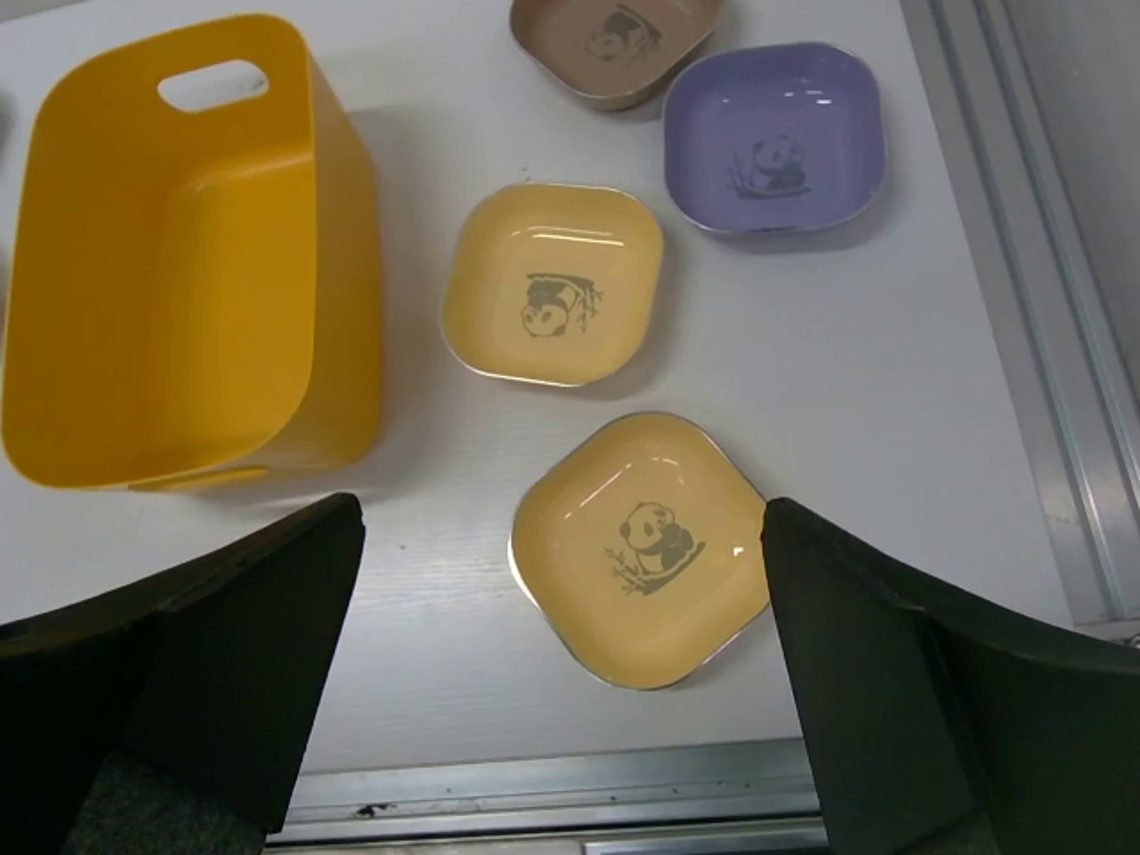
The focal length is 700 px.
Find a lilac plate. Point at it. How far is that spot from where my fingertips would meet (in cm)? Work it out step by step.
Where the fingertips would meet: pixel (558, 512), depth: about 14.9 cm
Lilac plate: pixel (773, 129), depth: about 50.2 cm
Ahead = object depth - fingertip depth = 50.2 - 14.9 = 35.3 cm
Right of the fingertips: about 14.2 cm
Down from the fingertips: about -23.1 cm
Straight-line distance = sqrt(ahead^2 + right^2 + down^2) = sqrt(35.3^2 + 14.2^2 + (-23.1)^2) = 44.5 cm
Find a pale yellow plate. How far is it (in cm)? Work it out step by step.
Position in the image: (635, 538)
Edges: (568, 457), (723, 643)
Size in pixels = sqrt((723 - 568)^2 + (643 - 457)^2) = 242 px
Real size: about 14.8 cm
Distance = focal length * real size / size in pixels = 700 * 14.8 / 242 = 42.8 cm
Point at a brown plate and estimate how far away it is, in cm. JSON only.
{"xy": [615, 52], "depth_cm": 54.3}
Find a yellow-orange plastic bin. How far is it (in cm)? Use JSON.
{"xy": [196, 293], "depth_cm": 54.6}
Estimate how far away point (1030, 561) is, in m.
0.407
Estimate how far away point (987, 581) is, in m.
0.407
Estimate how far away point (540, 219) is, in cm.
51.2
